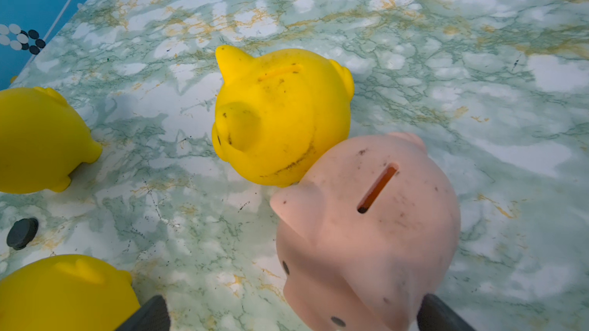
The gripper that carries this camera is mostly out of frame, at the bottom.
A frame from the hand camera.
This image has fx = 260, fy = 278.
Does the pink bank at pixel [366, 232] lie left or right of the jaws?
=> Right.
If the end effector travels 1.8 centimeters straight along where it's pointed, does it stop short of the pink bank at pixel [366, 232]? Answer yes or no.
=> Yes.
